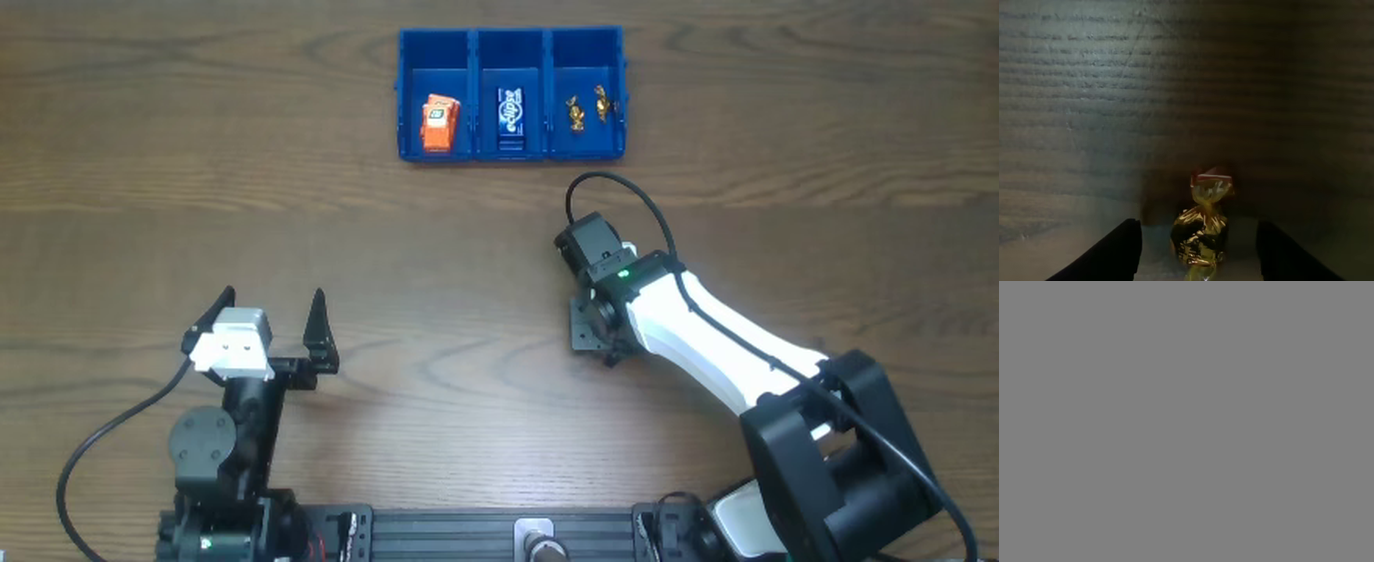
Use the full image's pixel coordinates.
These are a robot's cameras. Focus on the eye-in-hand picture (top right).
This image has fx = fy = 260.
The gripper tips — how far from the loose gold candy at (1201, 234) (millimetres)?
7 mm
